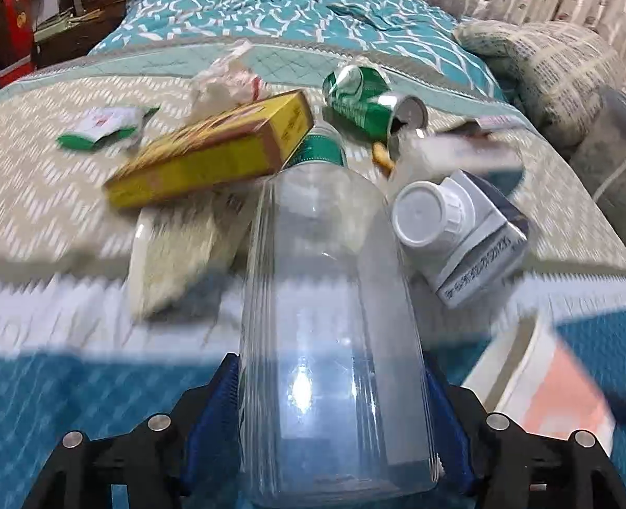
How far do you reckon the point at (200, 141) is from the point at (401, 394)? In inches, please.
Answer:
Roughly 5.3 in.
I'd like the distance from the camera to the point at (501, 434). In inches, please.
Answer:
Roughly 2.4 in.
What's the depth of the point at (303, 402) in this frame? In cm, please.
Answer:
Roughly 8.0 cm.
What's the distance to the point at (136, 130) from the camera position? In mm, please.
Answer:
Roughly 236 mm.
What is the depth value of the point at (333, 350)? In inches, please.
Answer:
Roughly 3.5 in.
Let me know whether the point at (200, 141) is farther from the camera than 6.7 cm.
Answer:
Yes.
